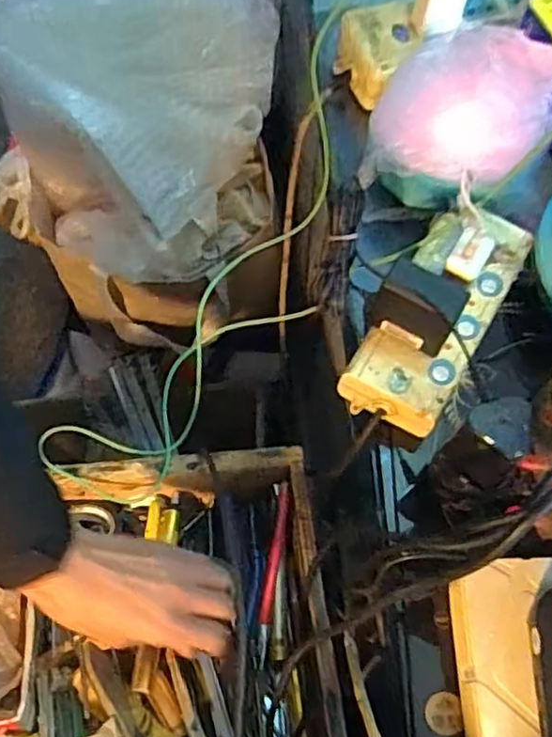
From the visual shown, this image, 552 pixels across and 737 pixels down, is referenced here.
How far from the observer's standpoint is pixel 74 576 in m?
0.409

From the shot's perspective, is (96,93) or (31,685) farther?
(96,93)

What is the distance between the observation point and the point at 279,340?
982mm

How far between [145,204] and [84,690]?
467 millimetres

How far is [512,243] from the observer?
52.2cm

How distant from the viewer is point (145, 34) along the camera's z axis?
2.180 feet

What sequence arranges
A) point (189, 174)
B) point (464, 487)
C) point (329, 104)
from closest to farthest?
point (464, 487), point (329, 104), point (189, 174)

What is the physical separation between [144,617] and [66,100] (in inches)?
18.37

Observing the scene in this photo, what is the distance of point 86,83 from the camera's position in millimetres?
674

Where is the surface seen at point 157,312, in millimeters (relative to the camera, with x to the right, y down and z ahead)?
(-150, -58, 855)

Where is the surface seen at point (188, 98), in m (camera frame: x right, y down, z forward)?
(-0.085, -0.237, 0.692)

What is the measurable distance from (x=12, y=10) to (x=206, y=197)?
0.744ft

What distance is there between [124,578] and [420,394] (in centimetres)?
23.5

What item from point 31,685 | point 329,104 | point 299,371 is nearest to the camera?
point 31,685

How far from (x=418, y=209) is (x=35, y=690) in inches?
19.47

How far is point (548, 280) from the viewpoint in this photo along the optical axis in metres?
0.503

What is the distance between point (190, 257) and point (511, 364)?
37.7 cm

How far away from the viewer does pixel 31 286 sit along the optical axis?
1568 millimetres

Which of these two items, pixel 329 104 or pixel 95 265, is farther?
pixel 95 265

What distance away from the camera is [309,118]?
0.644 meters

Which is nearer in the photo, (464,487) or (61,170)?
(464,487)

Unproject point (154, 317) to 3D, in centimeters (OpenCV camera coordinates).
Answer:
(-15.6, -5.3, 86.8)

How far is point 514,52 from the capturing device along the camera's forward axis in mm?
523
